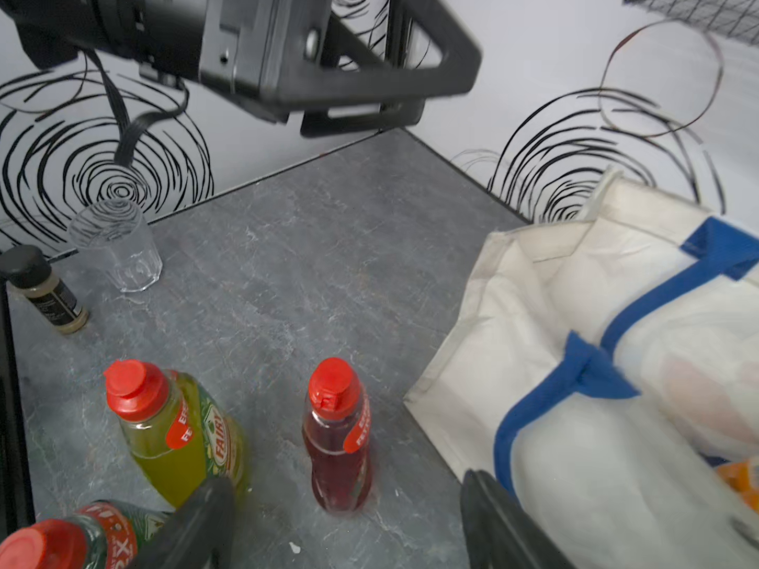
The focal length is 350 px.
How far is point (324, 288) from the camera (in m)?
0.490
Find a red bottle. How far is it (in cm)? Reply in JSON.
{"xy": [338, 411], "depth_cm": 19.8}
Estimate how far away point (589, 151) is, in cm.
50.3
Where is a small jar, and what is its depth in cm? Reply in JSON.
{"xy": [20, 265], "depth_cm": 36.2}
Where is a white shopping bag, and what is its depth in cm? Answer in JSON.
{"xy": [627, 500], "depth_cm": 22.0}
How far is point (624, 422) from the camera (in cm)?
18.4
